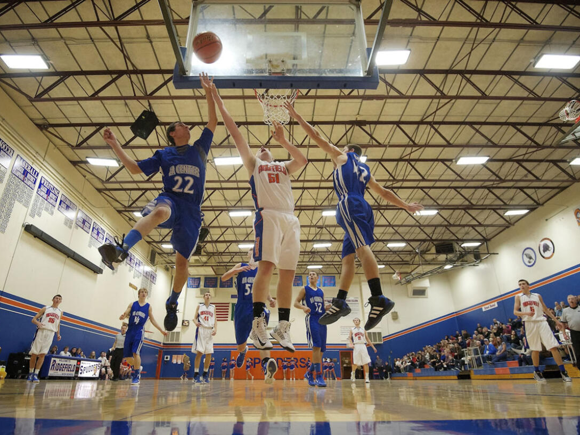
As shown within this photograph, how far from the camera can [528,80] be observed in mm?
11580

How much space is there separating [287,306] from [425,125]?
39.0ft

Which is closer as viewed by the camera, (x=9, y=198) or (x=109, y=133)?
(x=109, y=133)

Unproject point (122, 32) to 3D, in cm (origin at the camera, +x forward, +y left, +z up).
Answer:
(953, 454, 502)

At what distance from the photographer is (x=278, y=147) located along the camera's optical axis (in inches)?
555

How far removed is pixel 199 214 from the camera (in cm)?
387

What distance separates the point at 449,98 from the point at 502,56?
6.32 feet

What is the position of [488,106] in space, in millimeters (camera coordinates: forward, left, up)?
(12521, -6952, 3879)

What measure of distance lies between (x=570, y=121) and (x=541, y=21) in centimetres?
438

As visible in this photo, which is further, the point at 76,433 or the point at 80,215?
the point at 80,215

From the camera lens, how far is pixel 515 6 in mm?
9386

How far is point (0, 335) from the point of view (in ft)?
34.2

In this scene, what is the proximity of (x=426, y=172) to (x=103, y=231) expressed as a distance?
15211 mm

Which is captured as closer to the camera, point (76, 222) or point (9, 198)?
point (9, 198)

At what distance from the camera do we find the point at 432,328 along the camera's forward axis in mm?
25291

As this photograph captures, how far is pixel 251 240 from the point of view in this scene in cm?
2123

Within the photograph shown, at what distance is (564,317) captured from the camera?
7.46 metres

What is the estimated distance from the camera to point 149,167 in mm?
3732

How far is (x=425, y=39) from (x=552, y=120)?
6531 millimetres

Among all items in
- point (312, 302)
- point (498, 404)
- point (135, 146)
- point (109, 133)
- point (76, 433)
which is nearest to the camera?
point (76, 433)

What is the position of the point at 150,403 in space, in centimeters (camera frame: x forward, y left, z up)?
(210, 83, -111)

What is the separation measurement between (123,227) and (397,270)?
19.0 m

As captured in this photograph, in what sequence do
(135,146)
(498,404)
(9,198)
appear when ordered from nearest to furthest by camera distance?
1. (498,404)
2. (9,198)
3. (135,146)
